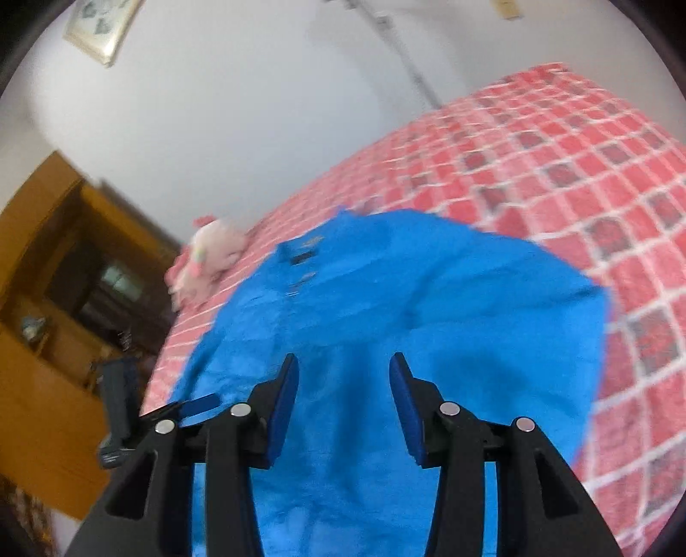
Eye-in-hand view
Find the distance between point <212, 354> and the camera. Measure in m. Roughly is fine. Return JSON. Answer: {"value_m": 0.43}
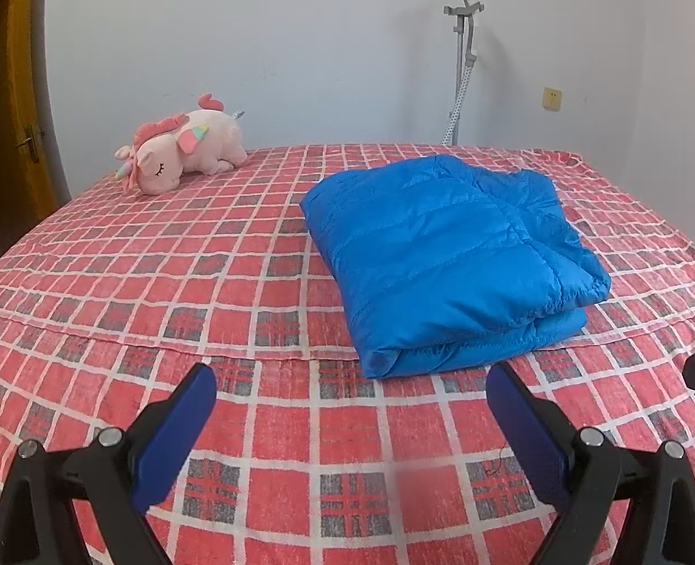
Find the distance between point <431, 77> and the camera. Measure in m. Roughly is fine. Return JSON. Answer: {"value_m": 1.08}
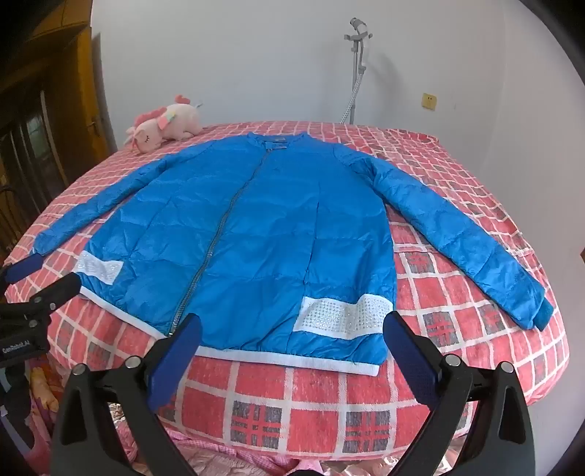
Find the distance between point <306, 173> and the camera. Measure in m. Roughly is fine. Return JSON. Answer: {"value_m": 0.40}
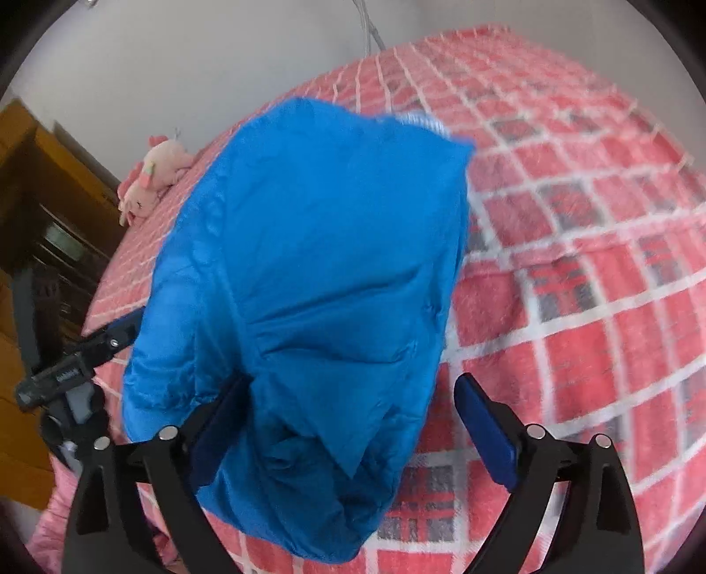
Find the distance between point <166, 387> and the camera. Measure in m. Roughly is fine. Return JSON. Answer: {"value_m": 0.11}
